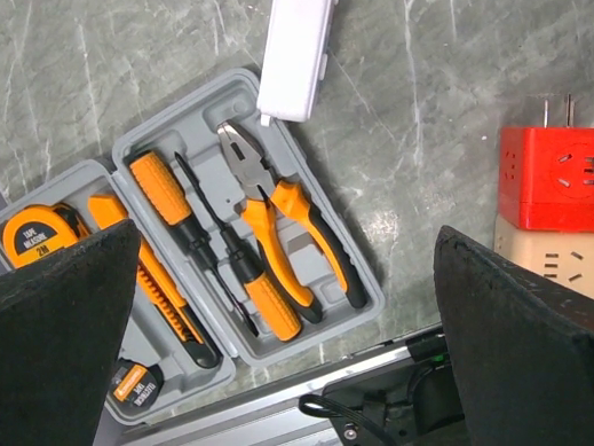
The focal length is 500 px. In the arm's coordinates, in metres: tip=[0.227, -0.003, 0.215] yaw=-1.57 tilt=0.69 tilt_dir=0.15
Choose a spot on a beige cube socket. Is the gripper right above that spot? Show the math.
Beige cube socket: pixel (565, 256)
Where the gripper would land: (334, 139)
Error right in the image ≈ 0.144 m
Error up in the image ≈ -0.057 m
Image right, in the arm's axes = (cos(yaw), sin(yaw)) = (cos(-1.57), sin(-1.57)) = (0.001, -1.000)
Image up, in the arm's axes = (-sin(yaw), cos(yaw)) = (1.000, 0.001)
Move = error right × image right + error up × image up = 0.144 × (0.001, -1.000) + (-0.057) × (1.000, 0.001) = (-0.057, -0.144) m
New position = tip + move = (0.227, -0.003) + (-0.057, -0.144) = (0.170, -0.147) m
Distance to move = √((-0.057)² + (-0.144)²) = 0.155 m
Lined up (within 0.02 m)? 0.155 ≥ 0.02, so no
